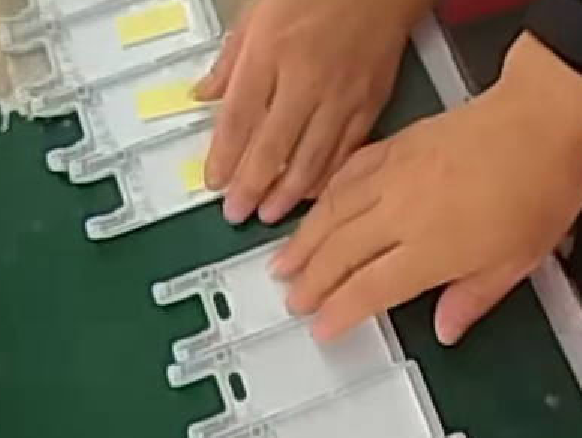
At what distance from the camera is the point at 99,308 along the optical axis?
0.544 metres

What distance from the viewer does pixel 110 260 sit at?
21.54 inches

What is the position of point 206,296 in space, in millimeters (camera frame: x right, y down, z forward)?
(-41, 37, 541)

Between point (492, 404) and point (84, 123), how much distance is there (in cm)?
24.4

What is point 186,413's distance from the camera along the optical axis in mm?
528

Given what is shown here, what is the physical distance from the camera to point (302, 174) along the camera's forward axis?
525mm

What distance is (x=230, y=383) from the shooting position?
1.751 ft

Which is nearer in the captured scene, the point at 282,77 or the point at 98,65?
the point at 282,77

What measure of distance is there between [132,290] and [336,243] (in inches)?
4.27

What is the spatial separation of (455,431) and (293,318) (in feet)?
0.305

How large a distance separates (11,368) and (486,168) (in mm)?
251

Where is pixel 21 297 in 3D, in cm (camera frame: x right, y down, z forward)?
(-13.0, 3.8, 55.3)

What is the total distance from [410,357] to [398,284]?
0.184ft

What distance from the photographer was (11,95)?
0.577 meters

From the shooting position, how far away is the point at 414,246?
1.555 feet

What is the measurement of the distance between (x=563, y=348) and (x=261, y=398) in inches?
5.78

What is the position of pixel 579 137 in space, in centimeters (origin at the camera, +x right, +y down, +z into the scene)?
(11.9, -3.3, 44.2)

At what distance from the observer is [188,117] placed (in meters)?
0.559

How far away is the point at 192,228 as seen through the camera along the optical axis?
0.549 metres

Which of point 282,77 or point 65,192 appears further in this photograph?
point 65,192

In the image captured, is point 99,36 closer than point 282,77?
No
